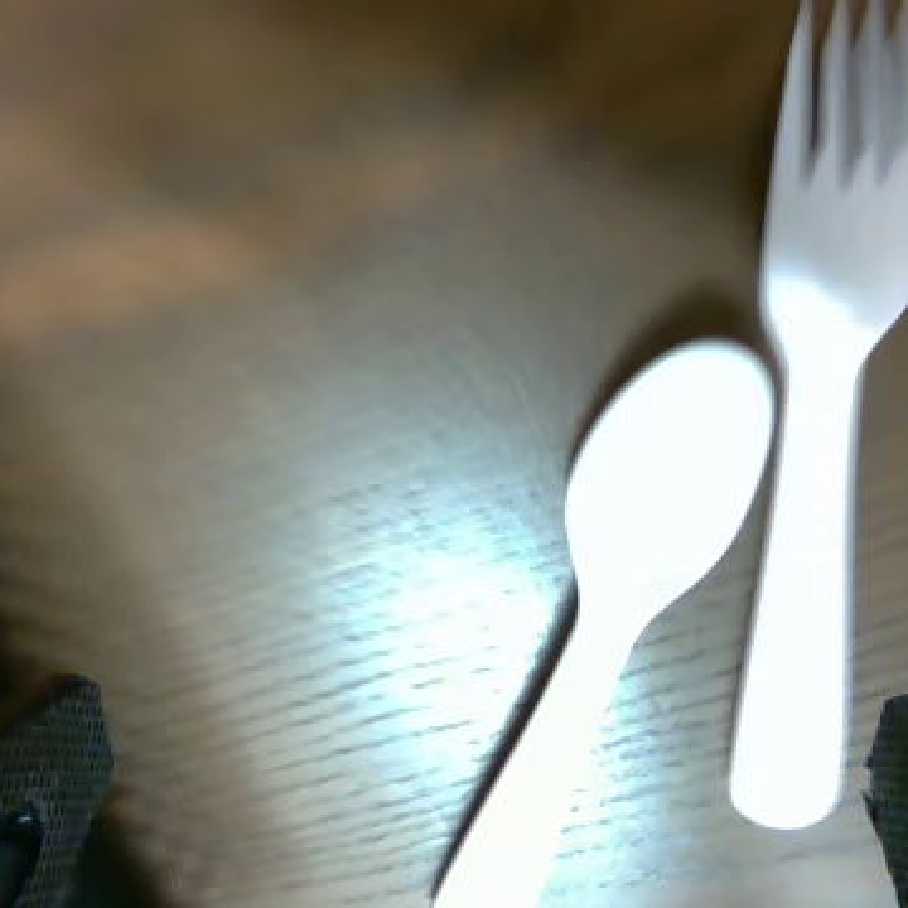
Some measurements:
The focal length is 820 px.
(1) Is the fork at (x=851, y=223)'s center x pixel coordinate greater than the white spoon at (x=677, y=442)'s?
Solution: yes
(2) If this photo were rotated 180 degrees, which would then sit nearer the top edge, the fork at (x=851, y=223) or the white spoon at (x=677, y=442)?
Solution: the white spoon
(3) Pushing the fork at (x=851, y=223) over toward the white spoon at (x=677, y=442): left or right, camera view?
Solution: left
